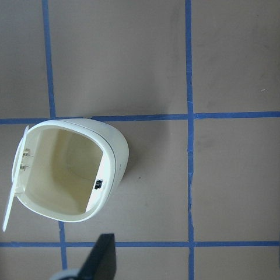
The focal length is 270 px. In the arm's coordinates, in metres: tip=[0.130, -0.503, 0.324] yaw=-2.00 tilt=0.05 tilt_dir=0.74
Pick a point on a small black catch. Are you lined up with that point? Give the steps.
Small black catch: pixel (99, 185)
Where the gripper would land: (191, 158)
Error right in the image ~ -0.123 m
Error up in the image ~ -0.013 m
Image right, in the arm's axes = (cos(yaw), sin(yaw)) = (cos(-2.00), sin(-2.00)) = (-0.416, -0.909)
Image up, in the arm's axes = (-sin(yaw), cos(yaw)) = (0.909, -0.416)
Move = error right * image right + error up * image up = -0.123 * (-0.416, -0.909) + (-0.013) * (0.909, -0.416) = (0.039, 0.117) m
Target = tip + move = (0.130, -0.503) + (0.039, 0.117) = (0.169, -0.386) m
Length of the move = sqrt(0.039**2 + 0.117**2) = 0.123 m
Lined up (within 0.02 m)? 0.123 >= 0.02, so no
